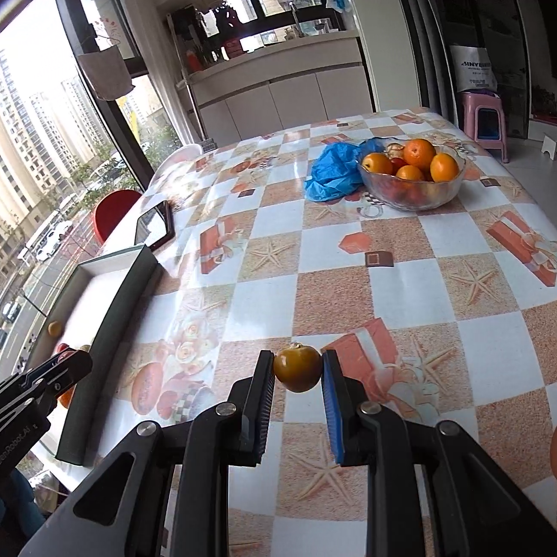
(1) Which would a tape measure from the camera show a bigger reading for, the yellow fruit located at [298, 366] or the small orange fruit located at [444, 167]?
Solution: The small orange fruit.
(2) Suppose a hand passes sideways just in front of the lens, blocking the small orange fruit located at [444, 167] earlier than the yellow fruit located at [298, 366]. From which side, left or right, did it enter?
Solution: Right.
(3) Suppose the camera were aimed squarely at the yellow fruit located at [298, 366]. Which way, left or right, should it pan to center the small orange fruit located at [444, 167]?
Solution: Right.
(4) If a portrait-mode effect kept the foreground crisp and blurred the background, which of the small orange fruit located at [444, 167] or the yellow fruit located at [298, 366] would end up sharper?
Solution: The yellow fruit.
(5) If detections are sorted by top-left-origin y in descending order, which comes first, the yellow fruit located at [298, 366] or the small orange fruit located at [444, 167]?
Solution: The yellow fruit.
